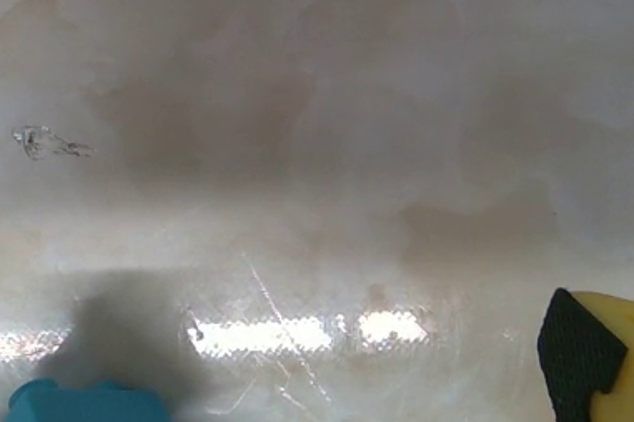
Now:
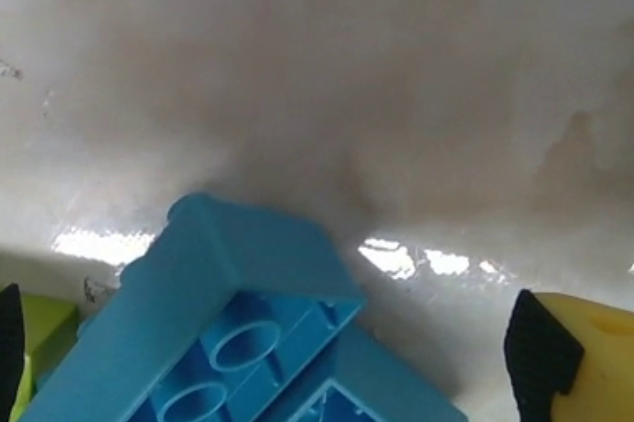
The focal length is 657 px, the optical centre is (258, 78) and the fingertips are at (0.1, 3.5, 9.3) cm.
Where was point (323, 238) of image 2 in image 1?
[159, 406]
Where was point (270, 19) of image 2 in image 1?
[107, 208]
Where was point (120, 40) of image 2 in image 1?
out of view
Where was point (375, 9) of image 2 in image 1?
[198, 199]
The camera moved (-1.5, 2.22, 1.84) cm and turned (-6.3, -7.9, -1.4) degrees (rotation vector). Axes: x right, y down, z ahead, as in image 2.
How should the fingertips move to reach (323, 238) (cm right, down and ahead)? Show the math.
Match in image 1: (159, 406)
Lens distortion: small
Corrected for the turn = (159, 406) rotated by (6.3, 7.9, 1.4) degrees = (246, 316)
Parallax in y = 316 - 238 = 78 px
Pixels from centre = 316 - 78 = 238 px
Depth = (focal length * move down - pixels from centre * move ahead) / parallax = (657 * 2.22 - 238 * 1.84) / 78 = (1458.54 - 437.92) / 78 = 1020.62 / 78 = 13.1 cm
Right of the camera = (x - centre x) * depth / focal length = (323 - 258) * 13.1 / 657 = 1.3 cm
Down from the camera = (y - centre y) * depth / focal length = (238 - 78) * 13.1 / 657 = 3.2 cm
From the fingertips = (right, down, depth) - fingertips = (1.3, 3.2, 13.1) - (0.1, 3.5, 9.3) = (1.2, -0.3, 3.8) cm
Between the fingers? no
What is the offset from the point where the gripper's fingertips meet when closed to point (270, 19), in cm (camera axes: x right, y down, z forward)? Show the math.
Match in image 1: (107, 208)
Lens distortion: small
Corrected for the turn = (107, 208) rotated by (6.3, 7.9, 1.4) degrees = (199, 130)
Parallax in y = 130 - 19 = 111 px
Pixels from centre = 130 - 78 = 52 px
Depth = (focal length * move down - pixels from centre * move ahead) / parallax = (657 * 2.22 - 52 * 1.84) / 111 = (1458.54 - 95.68) / 111 = 1362.86 / 111 = 12.3 cm
Right of the camera = (x - centre x) * depth / focal length = (270 - 258) * 12.3 / 657 = 0.2 cm
Down from the camera = (y - centre y) * depth / focal length = (19 - 78) * 12.3 / 657 = -1.1 cm
From the fingertips = (right, down, depth) - fingertips = (0.2, -1.1, 12.3) - (0.1, 3.5, 9.3) = (0.1, -4.6, 3.0) cm
Between the fingers? no
